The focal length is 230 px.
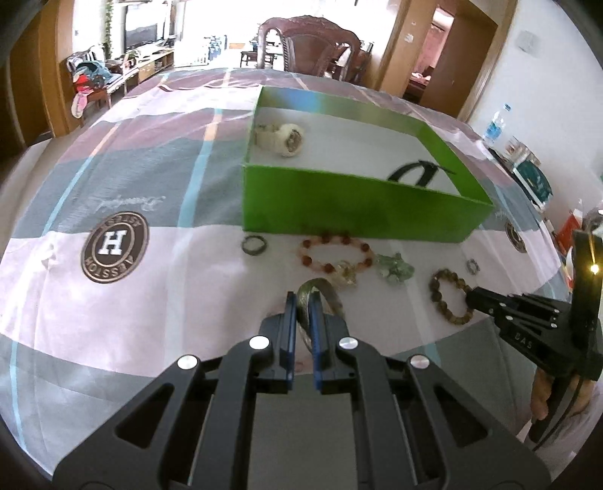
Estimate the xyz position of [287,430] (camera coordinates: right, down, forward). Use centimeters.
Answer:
(-1.0, 12.6, 11.4)

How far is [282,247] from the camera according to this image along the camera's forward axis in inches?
8.00

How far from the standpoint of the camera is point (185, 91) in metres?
0.396

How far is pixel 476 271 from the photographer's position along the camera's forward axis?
233 mm

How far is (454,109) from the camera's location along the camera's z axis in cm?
211.3

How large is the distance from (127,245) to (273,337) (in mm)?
175

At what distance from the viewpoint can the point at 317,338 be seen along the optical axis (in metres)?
0.082

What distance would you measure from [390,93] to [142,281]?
2.480 metres

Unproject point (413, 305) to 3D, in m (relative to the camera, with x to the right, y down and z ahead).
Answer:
(0.103, 0.061, 0.192)

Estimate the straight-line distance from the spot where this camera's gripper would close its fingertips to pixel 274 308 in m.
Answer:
0.046

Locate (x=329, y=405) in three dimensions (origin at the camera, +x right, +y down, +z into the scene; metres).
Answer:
(0.019, 0.115, 0.130)

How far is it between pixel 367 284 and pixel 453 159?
23.1 cm

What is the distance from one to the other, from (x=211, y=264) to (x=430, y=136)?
0.364m

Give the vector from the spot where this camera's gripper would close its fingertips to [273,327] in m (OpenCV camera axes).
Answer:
(-0.012, 0.001, -0.041)

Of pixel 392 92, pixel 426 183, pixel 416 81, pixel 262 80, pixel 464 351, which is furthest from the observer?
pixel 416 81

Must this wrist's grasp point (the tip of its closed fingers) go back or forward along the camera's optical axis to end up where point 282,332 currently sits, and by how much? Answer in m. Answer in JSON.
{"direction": "back", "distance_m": 0.045}

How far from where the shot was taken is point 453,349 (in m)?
0.168

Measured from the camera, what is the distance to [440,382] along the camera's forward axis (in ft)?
0.172

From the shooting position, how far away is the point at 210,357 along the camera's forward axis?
135 mm

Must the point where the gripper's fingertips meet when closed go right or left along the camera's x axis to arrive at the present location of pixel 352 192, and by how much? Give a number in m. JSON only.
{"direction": "right", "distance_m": 0.039}

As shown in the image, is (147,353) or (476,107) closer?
(147,353)

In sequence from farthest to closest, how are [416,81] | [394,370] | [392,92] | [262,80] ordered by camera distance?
[416,81] → [392,92] → [262,80] → [394,370]

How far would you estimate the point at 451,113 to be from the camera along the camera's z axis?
7.143 ft

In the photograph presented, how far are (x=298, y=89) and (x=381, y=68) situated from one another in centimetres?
215.8

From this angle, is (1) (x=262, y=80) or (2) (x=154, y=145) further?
(1) (x=262, y=80)

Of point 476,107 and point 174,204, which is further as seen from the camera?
point 476,107

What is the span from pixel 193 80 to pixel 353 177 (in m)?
0.568
